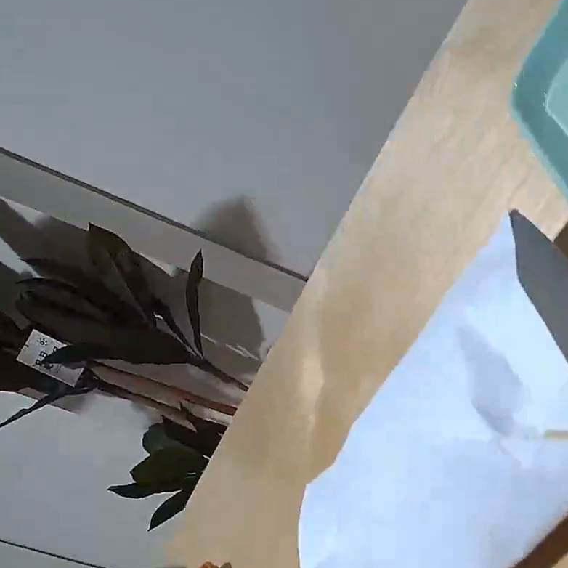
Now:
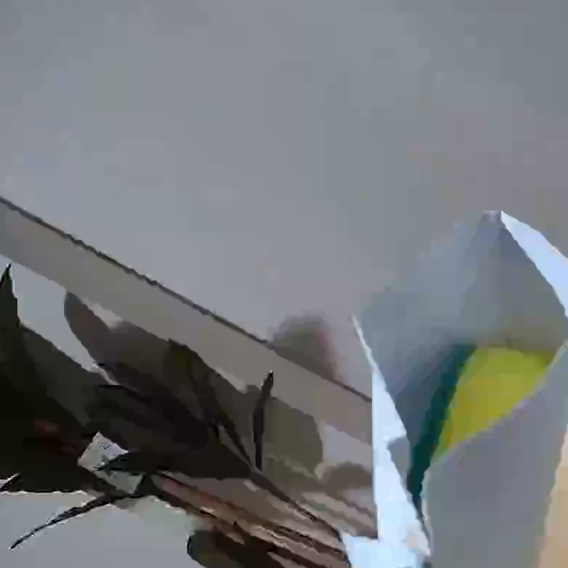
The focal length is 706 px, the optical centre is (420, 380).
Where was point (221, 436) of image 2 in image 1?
[158, 322]
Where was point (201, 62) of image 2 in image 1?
out of view
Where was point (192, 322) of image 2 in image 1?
[117, 213]
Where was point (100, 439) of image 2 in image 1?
[36, 335]
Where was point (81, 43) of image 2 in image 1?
out of view
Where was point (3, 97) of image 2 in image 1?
out of view
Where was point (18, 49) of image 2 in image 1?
out of view
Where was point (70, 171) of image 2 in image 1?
out of view
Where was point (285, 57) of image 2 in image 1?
out of view
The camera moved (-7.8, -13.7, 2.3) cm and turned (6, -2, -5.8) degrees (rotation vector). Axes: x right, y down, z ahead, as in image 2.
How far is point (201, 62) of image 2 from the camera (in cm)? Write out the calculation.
In image 1: out of view, so can't triangulate
Depth ≈ 136.8 cm
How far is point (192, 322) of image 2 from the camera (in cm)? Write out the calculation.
In image 1: (117, 213)
Lens distortion: too large to triangulate
Depth ≈ 157.6 cm
